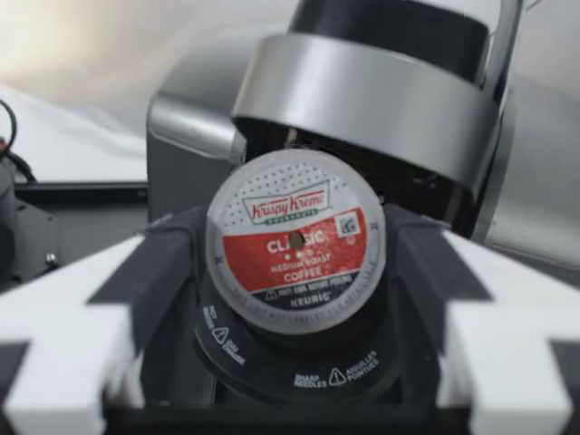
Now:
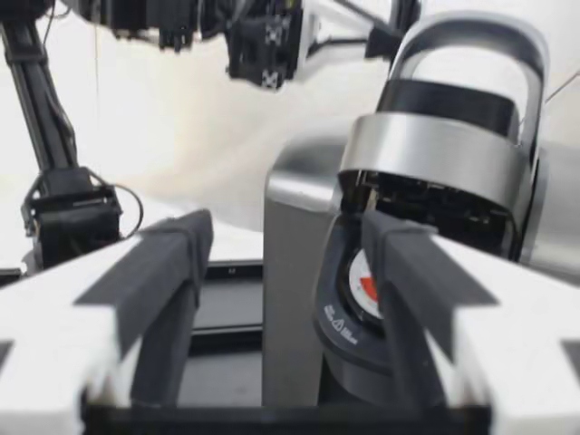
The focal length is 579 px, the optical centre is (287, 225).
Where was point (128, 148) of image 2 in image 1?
[20, 40]
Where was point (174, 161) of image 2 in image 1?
[77, 60]
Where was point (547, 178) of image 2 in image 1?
[514, 130]
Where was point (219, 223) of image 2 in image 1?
[132, 135]
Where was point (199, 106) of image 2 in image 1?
out of view
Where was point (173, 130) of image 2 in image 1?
[75, 21]
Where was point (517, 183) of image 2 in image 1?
[480, 149]
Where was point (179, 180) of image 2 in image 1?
[84, 83]
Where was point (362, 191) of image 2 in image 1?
[273, 137]
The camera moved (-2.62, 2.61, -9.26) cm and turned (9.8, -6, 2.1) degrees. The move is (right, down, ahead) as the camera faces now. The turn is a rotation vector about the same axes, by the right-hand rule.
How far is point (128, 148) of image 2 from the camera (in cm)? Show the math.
In image 1: (20, 40)
Lens distortion: small
With the camera's turn undone = (20, 40) rotated by (-9.8, 6, -2.1) degrees = (94, 158)
Parallax in x = 94 - 128 = -34 px
Pixels from centre = 94 - 287 = -193 px
Depth = (focal length * move right - pixels from centre * move ahead) / parallax = (579 * (-2.62) - (-193) * (-9.26)) / (-34) = (-1516.98 - 1787.18) / (-34) = -3304.16 / (-34) = 97.2 cm
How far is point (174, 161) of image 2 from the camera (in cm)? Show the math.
In image 1: (77, 60)
Lens distortion: small
With the camera's turn undone = (77, 60) rotated by (-9.8, 6, -2.1) degrees = (145, 173)
Parallax in x = 145 - 174 = -29 px
Pixels from centre = 145 - 287 = -142 px
Depth = (focal length * move right - pixels from centre * move ahead) / parallax = (579 * (-2.62) - (-142) * (-9.26)) / (-29) = (-1516.98 - 1314.92) / (-29) = -2831.9 / (-29) = 97.7 cm
